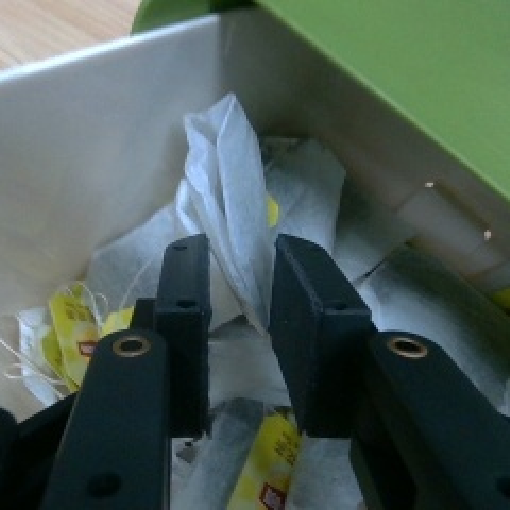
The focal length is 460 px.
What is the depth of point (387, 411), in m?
0.063
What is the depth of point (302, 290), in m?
0.082
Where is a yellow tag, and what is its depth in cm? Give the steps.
Position in the image: (262, 485)
Edge pixels: (246, 458), (290, 477)
Size in pixels = sqrt((290 - 246)^2 + (477 - 458)^2) = 48 px
True size ≈ 1.2 cm
Depth = focal length * true size / size in pixels = 460 * 1.2 / 48 = 11.5 cm
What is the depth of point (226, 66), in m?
0.120
